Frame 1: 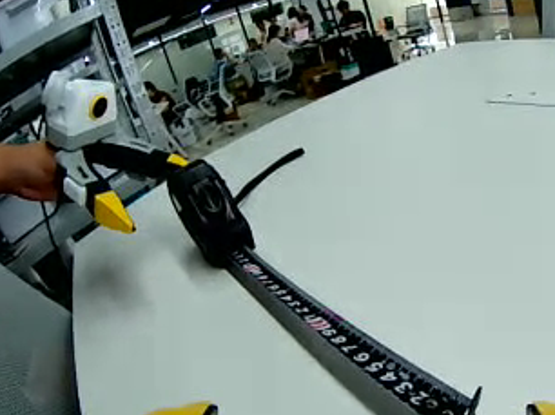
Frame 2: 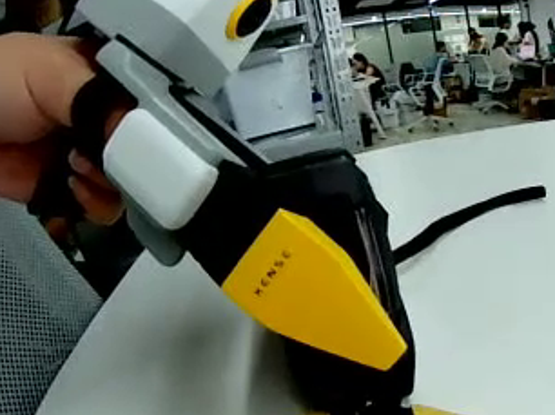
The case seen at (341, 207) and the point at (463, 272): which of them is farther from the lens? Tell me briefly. The more distant is the point at (463, 272).
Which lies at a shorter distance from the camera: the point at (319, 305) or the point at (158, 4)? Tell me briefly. That's the point at (319, 305).
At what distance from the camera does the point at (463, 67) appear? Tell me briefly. Close to 4.76 m.
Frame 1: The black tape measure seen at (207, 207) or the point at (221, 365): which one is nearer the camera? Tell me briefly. The point at (221, 365), by the look of it.
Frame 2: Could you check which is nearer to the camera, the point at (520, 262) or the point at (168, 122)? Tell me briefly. Going with the point at (168, 122).
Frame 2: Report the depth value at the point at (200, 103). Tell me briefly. Depth: 0.17 m.
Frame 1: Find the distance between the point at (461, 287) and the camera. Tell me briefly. 0.20 m or so.
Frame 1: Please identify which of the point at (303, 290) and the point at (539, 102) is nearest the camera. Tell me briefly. It's the point at (303, 290).
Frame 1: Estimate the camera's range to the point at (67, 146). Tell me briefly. Looks like 0.36 m.
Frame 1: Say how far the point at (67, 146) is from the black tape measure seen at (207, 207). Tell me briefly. They're about 0.19 m apart.
